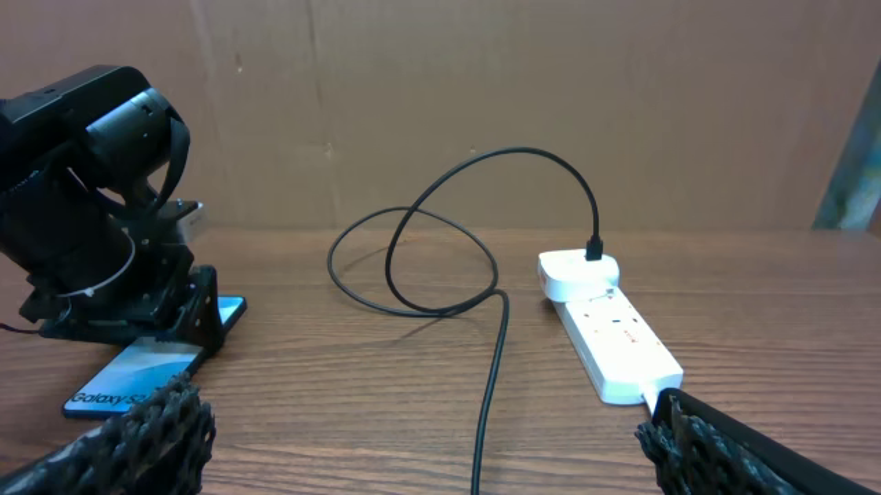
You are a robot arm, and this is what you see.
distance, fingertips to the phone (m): 0.369
